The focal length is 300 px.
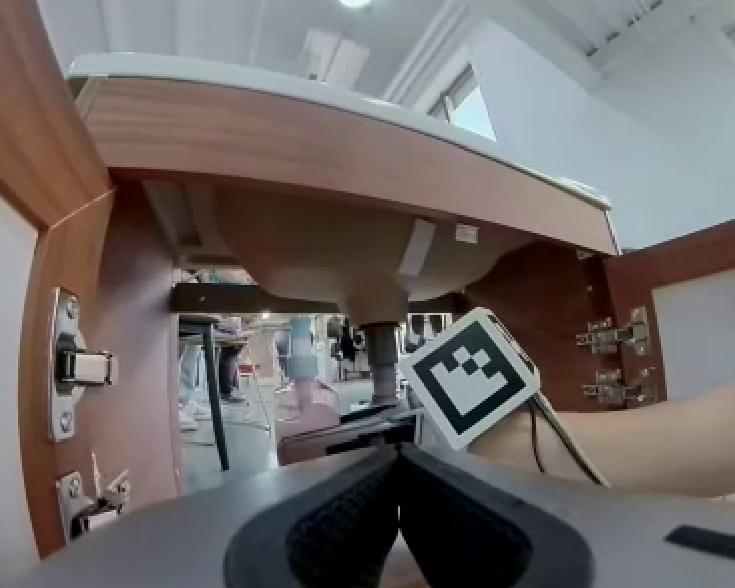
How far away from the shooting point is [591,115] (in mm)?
1947

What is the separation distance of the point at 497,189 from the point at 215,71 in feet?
0.815

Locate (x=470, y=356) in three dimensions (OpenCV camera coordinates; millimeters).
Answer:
(64, 39, 180)

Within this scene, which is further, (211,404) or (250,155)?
(211,404)

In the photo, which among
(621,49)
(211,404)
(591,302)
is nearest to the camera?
(591,302)

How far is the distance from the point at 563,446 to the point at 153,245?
446 mm

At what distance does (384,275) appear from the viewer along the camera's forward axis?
33.3 centimetres

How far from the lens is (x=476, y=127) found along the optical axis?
3.642m

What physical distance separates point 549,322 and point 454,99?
4840 mm

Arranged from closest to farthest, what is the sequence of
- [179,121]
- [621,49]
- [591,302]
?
[179,121] < [591,302] < [621,49]

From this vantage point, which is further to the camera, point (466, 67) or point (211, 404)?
point (466, 67)

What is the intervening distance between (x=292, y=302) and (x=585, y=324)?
1.566ft

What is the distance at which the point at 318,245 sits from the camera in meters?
0.302

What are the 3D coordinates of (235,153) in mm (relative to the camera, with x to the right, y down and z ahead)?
(-82, -86, 171)

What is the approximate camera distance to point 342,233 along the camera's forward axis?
29.5 centimetres

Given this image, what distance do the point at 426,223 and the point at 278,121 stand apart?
0.184 metres

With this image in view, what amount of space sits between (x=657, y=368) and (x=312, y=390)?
40.9cm

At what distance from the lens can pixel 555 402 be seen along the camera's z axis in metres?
0.431

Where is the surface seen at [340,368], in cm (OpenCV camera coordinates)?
(-52.2, 140.8, 565.6)

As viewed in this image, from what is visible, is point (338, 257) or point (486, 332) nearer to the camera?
point (486, 332)

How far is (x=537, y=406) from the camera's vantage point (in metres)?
0.182

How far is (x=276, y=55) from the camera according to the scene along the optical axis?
4.434 m

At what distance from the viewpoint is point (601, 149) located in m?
1.911
